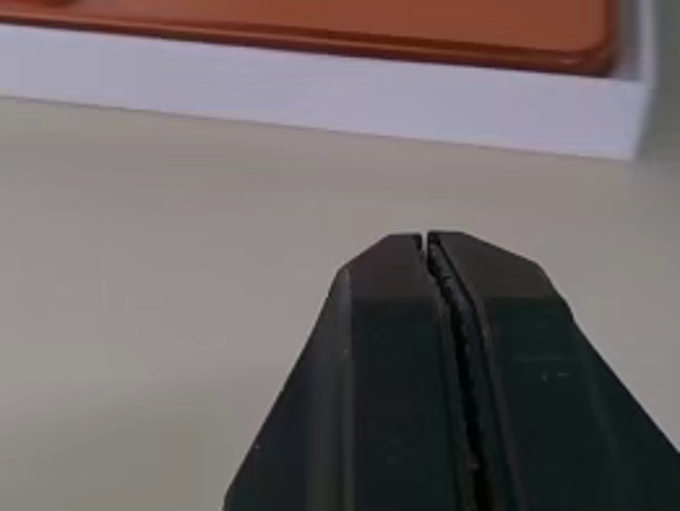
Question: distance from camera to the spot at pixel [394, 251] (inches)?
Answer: 3.5 inches

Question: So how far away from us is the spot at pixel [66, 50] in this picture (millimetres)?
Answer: 217 millimetres

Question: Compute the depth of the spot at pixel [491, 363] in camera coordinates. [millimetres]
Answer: 72 millimetres

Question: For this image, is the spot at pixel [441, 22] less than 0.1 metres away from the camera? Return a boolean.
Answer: false

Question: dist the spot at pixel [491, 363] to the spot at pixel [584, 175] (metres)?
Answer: 0.149 metres

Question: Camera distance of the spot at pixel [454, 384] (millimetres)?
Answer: 71 millimetres

